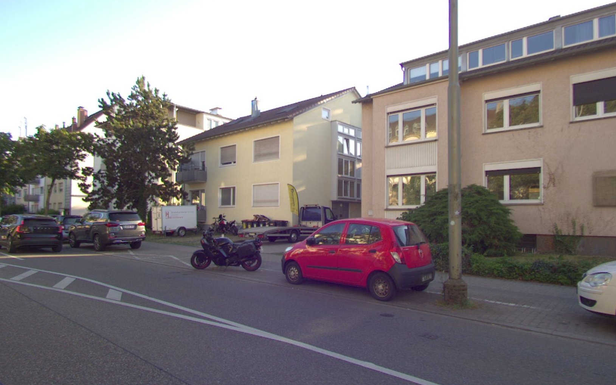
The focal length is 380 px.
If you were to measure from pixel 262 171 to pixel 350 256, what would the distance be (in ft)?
64.1

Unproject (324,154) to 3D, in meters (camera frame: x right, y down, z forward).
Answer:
(1.15, -2.64, 27.23)

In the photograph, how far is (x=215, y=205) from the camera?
97.4 feet

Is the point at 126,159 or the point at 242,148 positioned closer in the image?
the point at 126,159

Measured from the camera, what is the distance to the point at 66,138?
73.9 ft

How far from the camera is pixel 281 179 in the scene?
991 inches

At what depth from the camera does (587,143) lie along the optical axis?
14.7m

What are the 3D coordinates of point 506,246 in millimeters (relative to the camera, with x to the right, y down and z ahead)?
(7280, 1934, 14054)

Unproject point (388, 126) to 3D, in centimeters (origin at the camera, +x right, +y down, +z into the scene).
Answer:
(403, -324, 1928)

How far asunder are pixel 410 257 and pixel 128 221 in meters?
13.7

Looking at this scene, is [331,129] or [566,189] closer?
[566,189]

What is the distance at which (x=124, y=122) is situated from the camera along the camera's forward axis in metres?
27.1

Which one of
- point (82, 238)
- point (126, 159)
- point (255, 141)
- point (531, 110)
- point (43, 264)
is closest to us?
point (43, 264)

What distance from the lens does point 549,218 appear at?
15350mm

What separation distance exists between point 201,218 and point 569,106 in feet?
80.8

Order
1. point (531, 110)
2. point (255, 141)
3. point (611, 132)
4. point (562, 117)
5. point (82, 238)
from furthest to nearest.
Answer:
point (255, 141), point (531, 110), point (82, 238), point (562, 117), point (611, 132)

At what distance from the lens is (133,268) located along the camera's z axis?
11216mm

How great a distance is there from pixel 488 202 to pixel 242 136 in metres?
18.4

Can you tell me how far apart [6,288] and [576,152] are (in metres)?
18.4

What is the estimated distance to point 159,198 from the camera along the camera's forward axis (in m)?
29.1

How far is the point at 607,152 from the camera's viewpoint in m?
14.3

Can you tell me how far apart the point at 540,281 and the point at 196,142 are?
27.5 metres
